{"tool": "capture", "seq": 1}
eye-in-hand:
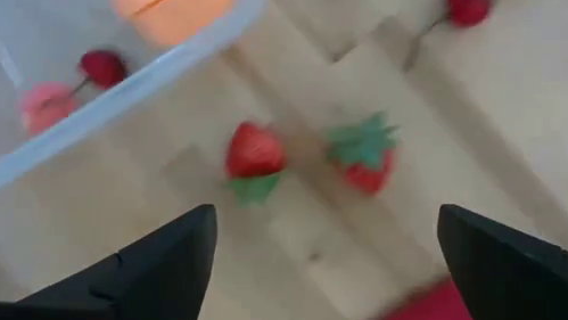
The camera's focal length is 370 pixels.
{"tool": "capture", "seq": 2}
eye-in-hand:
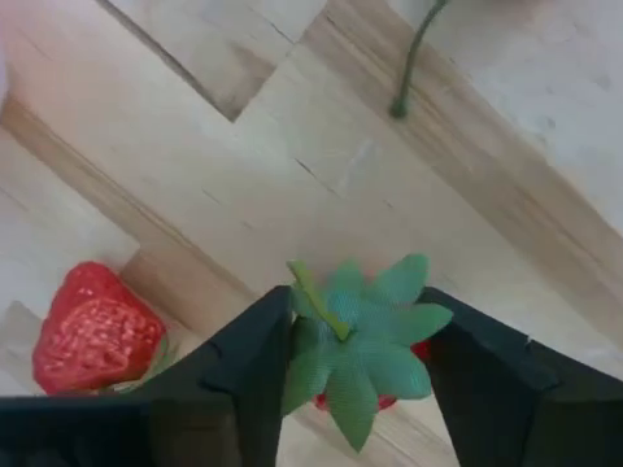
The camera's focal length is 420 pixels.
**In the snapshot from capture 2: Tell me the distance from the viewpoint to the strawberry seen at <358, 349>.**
9.2 cm

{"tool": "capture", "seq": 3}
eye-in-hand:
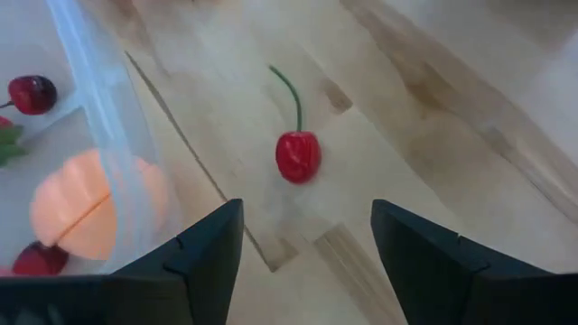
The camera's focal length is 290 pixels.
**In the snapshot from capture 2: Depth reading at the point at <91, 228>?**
11.9 cm

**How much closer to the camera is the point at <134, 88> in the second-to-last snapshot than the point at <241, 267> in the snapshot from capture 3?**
4.6 cm

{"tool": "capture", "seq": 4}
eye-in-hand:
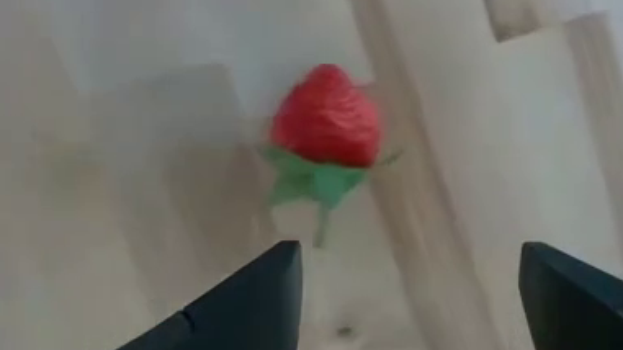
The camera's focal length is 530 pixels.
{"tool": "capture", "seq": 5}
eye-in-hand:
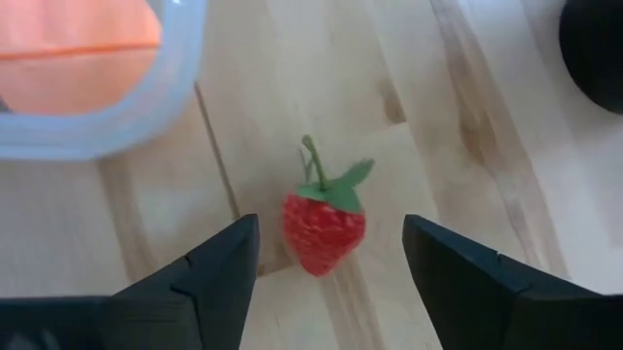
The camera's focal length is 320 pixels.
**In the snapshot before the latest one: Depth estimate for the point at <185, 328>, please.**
7.1 cm

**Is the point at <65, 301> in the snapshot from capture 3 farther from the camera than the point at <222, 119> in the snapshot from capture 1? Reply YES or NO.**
NO

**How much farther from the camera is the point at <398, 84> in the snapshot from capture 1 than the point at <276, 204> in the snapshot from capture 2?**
9.0 cm

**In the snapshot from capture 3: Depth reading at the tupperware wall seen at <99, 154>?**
14.6 cm

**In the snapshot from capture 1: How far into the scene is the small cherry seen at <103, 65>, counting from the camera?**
20.2 cm

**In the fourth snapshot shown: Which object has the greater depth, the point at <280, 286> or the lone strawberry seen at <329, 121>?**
the lone strawberry seen at <329, 121>

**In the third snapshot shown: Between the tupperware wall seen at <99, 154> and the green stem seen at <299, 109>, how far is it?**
10.5 cm

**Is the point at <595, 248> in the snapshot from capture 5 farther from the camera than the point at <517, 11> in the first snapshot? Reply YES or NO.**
NO

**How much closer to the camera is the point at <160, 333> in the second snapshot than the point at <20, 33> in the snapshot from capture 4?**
4.9 cm

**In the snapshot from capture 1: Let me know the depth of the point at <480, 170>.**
19.7 cm

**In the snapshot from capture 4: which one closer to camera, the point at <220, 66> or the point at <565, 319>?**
the point at <565, 319>

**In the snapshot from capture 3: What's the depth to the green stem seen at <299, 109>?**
16.2 cm

